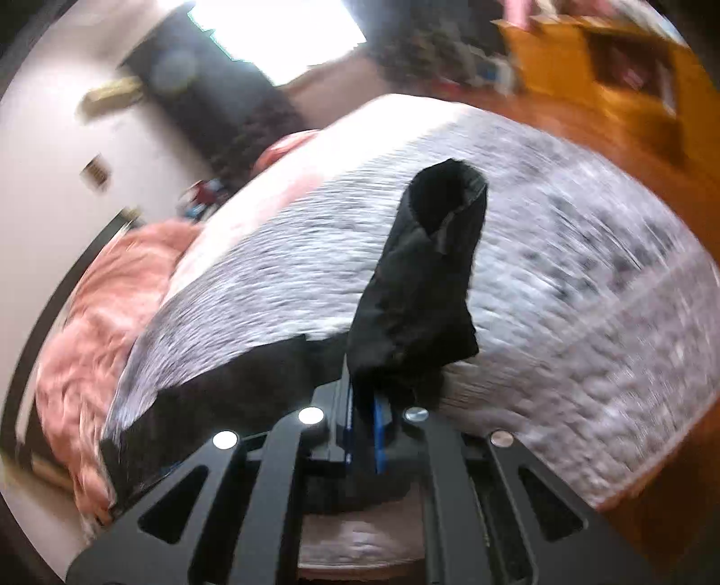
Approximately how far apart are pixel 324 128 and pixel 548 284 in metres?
3.175

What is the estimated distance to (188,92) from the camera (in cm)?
201.9

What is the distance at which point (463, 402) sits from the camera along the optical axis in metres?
0.213

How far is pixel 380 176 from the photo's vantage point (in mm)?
546

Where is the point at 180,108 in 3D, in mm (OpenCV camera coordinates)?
(-2109, -2181, 2129)

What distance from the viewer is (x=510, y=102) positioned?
5.490 ft

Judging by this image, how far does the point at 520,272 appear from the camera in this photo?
10.18 inches

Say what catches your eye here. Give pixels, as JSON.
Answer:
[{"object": "leg cuff", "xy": [423, 288]}]

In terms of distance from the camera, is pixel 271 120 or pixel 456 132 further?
pixel 271 120

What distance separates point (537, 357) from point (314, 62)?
3.348 m

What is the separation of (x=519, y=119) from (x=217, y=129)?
3051 mm

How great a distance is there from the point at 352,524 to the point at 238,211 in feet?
3.948

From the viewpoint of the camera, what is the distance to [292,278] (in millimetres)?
465

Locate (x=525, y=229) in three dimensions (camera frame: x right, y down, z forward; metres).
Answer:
(0.197, -0.080, 0.283)

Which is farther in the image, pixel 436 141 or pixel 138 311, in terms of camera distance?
pixel 138 311

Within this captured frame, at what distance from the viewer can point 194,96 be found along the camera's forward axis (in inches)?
82.01

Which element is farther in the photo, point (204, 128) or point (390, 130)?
point (204, 128)

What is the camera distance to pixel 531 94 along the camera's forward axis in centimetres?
157.3
